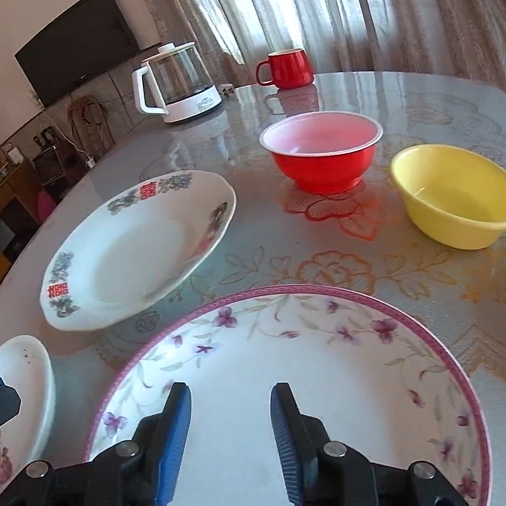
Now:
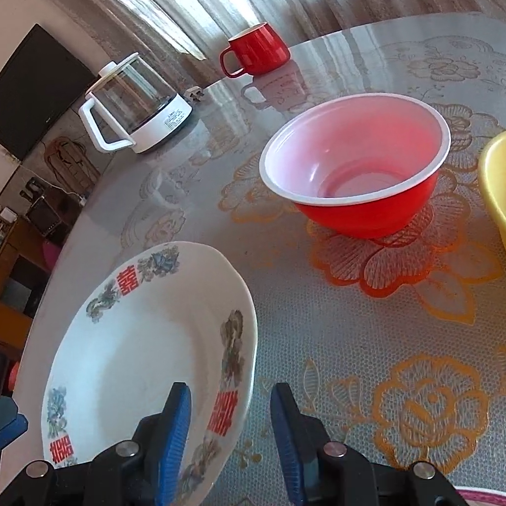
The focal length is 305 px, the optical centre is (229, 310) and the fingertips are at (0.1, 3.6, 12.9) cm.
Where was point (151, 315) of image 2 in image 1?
[157, 215]
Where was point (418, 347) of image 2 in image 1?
[333, 247]
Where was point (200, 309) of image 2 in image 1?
[196, 211]
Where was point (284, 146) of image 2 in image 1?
[280, 130]
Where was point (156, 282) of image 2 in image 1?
[169, 193]
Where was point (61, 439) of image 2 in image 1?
[59, 284]
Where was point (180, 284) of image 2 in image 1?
[186, 197]
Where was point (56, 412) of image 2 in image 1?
[61, 267]
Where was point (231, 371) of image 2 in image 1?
[212, 229]
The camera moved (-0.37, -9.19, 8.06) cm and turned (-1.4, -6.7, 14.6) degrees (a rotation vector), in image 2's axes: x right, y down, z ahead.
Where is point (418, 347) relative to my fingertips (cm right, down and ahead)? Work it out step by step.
Match in image 1: (333, 247)
Lens distortion: too large to triangulate
Estimated depth ~ 12.5 cm
Right of the camera ~ 9.0 cm
Down from the camera ~ 1.8 cm
Offset = (right, down, depth) - fingertips = (9.0, 1.8, 12.5) - (0.1, 3.6, 12.9) = (8.9, -1.8, -0.4) cm
Between the fingers? no
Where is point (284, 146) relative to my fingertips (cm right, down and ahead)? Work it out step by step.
Match in image 1: (280, 130)
Lens distortion: too large to triangulate
Estimated depth ~ 17.4 cm
Right of the camera ~ 3.5 cm
Down from the camera ~ -10.6 cm
Offset = (right, down, depth) - fingertips = (3.5, -10.6, 17.4) - (0.1, 3.6, 12.9) = (3.4, -14.2, 4.5) cm
Between the fingers? no
